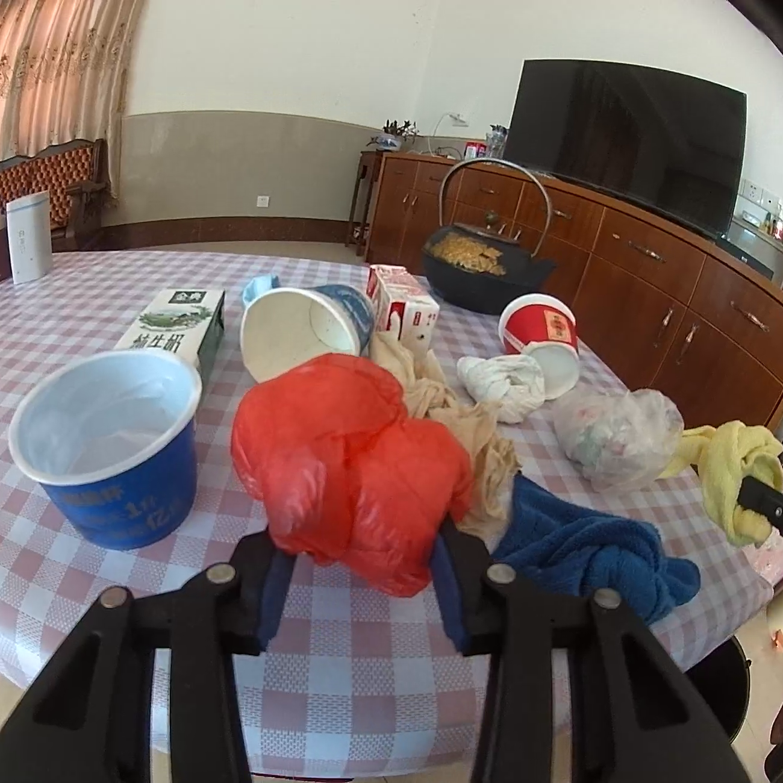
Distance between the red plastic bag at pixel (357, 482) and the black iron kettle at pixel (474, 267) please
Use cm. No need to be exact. 35 cm
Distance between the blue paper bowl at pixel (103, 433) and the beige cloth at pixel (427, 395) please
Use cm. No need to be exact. 17 cm
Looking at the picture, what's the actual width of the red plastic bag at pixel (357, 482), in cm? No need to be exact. 7 cm
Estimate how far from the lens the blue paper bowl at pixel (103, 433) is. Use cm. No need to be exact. 16 cm
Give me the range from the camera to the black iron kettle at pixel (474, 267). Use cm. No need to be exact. 36 cm
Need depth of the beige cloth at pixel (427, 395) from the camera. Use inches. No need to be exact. 7 in
